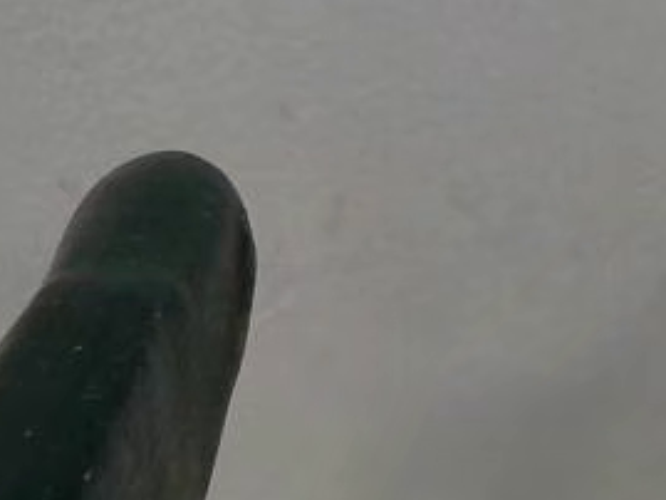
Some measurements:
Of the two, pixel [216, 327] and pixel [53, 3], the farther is pixel [53, 3].
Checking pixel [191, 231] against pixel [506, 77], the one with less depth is pixel [191, 231].
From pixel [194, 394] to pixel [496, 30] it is 17 centimeters.
